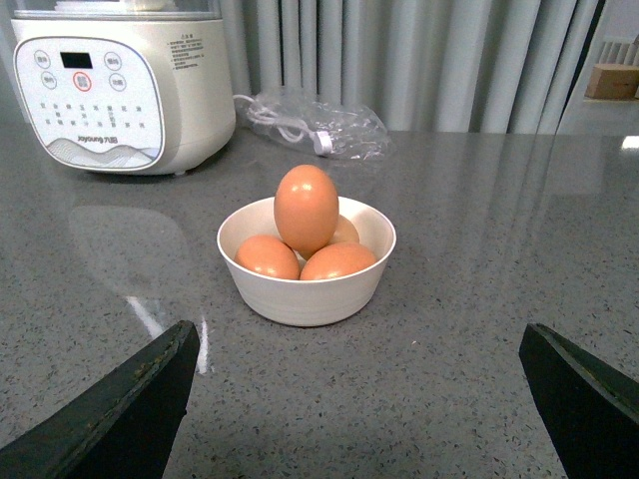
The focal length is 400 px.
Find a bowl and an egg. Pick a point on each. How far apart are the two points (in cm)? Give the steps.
Bowl: pixel (290, 301), depth ≈ 23.6 cm
Egg: pixel (263, 253), depth ≈ 25.7 cm
Gap in the image plane ≈ 3.4 cm
Depth gap = 25.7 - 23.6 = 2.1 cm
Straight-line distance = sqrt(gap in the image plane^2 + depth gap^2) = sqrt(3.4^2 + 2.1^2) = 4.0 cm
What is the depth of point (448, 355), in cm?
23.7
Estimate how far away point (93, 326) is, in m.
0.25
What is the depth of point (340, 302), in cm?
24.1
